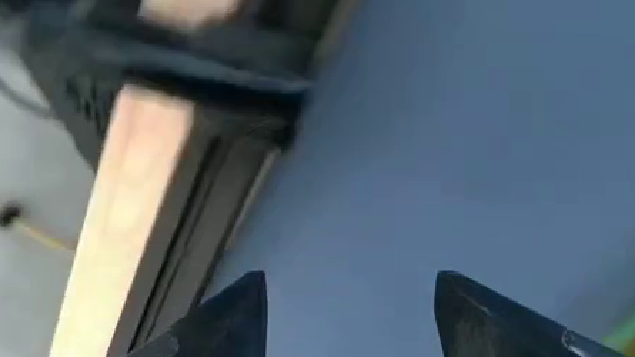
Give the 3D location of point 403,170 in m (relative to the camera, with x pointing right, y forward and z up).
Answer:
(0.024, 0.129, 0.002)

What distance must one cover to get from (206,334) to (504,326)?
0.049m

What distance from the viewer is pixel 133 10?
0.113m

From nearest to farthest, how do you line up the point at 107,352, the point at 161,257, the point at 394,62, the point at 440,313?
the point at 440,313 < the point at 394,62 < the point at 161,257 < the point at 107,352

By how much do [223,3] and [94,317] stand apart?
0.400ft

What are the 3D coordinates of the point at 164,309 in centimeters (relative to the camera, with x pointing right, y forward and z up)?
(-5.1, 15.1, -4.4)

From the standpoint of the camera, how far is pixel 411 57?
12.0cm

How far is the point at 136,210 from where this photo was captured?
0.141 m

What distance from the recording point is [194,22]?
113mm

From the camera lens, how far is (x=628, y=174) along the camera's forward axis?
0.390 feet

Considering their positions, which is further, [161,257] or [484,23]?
[161,257]

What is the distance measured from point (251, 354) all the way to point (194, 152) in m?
0.061

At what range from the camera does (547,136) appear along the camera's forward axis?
0.395ft

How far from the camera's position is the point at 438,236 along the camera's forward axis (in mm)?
133

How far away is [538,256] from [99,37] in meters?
0.127

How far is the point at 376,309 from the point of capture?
0.149 meters

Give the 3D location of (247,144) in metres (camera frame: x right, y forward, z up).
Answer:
(-0.018, 0.122, 0.009)

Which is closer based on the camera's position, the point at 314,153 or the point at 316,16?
the point at 316,16

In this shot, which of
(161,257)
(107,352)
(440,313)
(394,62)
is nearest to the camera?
(440,313)

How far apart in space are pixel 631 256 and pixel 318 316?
94 mm

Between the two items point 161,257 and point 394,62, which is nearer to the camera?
point 394,62

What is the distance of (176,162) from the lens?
0.419 feet
